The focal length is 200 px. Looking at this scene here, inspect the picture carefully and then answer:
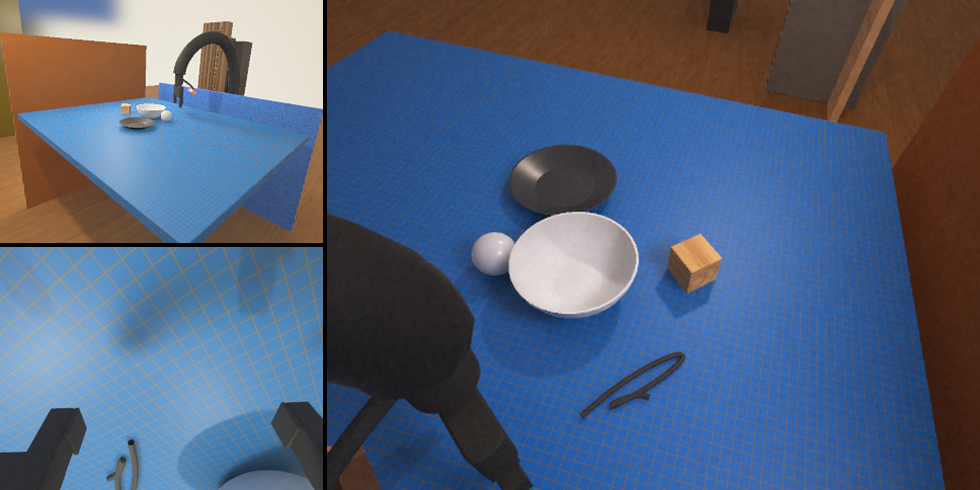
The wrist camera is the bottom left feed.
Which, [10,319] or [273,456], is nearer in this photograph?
[10,319]

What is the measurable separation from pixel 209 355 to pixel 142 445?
115 millimetres

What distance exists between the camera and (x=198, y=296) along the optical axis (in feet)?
0.361

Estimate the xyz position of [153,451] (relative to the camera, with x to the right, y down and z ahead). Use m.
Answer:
(-0.008, 0.085, 0.200)

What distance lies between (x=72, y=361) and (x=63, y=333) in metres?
0.021

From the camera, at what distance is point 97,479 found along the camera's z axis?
233 millimetres

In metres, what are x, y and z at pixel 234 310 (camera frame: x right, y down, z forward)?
(0.043, -0.034, 0.115)

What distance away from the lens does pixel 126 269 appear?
101mm

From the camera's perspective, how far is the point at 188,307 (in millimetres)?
114

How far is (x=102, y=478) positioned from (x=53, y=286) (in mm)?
212

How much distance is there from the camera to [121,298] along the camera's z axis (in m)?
0.110

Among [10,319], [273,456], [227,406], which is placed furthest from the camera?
[273,456]

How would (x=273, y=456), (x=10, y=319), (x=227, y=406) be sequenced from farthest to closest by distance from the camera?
(x=273, y=456) > (x=227, y=406) > (x=10, y=319)

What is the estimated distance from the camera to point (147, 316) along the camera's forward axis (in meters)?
0.116

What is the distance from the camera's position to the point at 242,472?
0.227 meters

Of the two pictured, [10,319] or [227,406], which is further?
[227,406]

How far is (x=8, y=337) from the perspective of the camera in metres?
0.123

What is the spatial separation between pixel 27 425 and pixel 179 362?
0.146 meters

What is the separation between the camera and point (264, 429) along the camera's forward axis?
7.12 inches

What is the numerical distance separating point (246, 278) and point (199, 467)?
196 millimetres

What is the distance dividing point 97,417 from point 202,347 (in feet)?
0.348

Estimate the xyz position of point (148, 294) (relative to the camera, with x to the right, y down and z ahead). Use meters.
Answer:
(-0.007, -0.041, 0.109)
